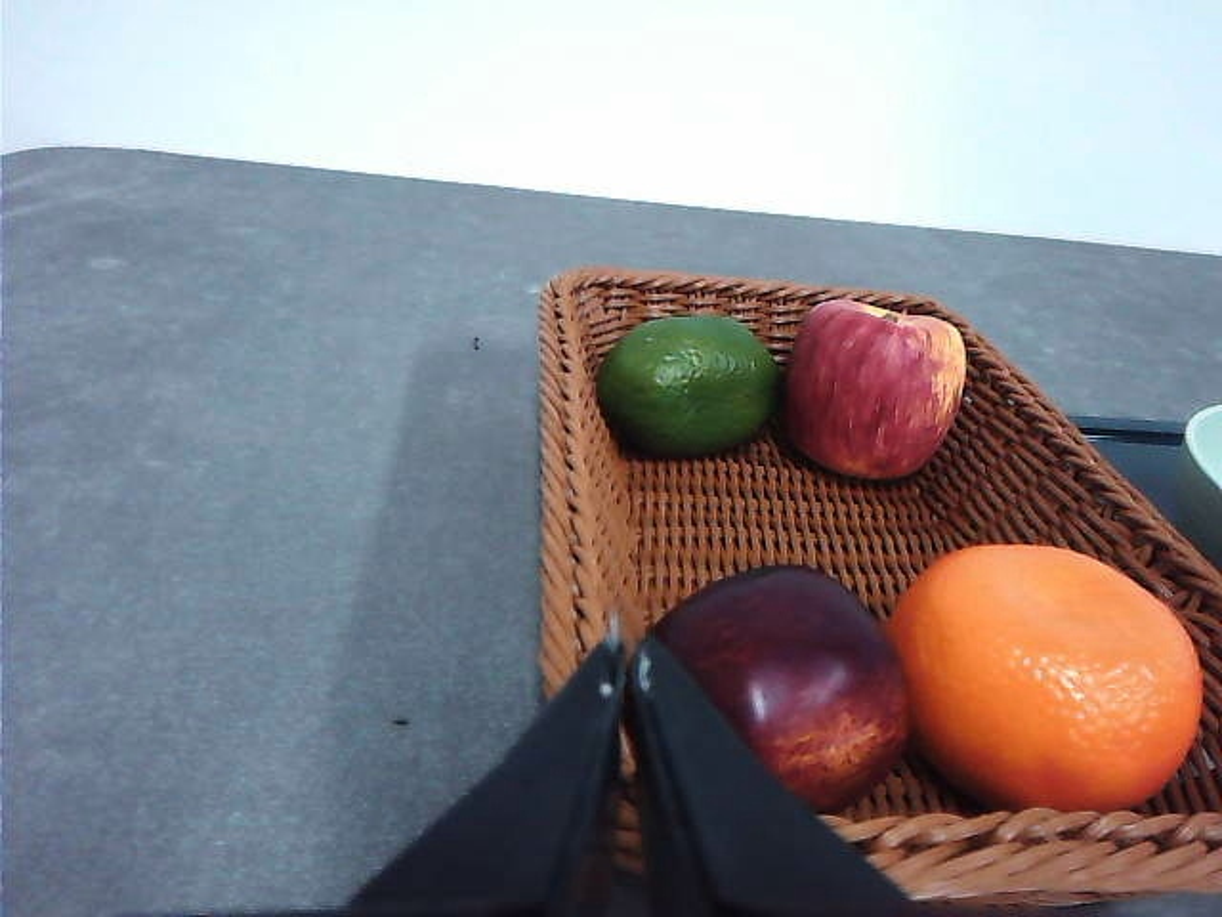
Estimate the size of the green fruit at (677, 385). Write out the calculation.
Actual size ≈ 7.5 cm
Opposite edges: (598, 385), (778, 385)
Apparent size = 778 - 598 = 180 px
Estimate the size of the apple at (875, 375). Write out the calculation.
Actual size ≈ 6.8 cm
Opposite edges: (856, 476), (889, 309)
Apparent size = √((889 - 856)² + (476 - 309)²) = 170 px
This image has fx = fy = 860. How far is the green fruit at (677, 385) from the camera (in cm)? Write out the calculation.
Distance = focal length · actual size / apparent size = 860 · 7.5 / 180 = 35.8 cm
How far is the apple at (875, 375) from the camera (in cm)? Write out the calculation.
Distance = focal length · actual size / apparent size = 860 · 6.8 / 170 = 34.4 cm
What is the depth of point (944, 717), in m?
0.22
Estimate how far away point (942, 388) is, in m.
0.34
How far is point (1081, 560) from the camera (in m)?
0.24
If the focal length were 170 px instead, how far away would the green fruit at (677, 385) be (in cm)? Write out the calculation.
Distance = focal length · actual size / apparent size = 170 · 7.5 / 180 = 7.1 cm
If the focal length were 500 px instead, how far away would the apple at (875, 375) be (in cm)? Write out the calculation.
Distance = focal length · actual size / apparent size = 500 · 6.8 / 170 = 20.0 cm
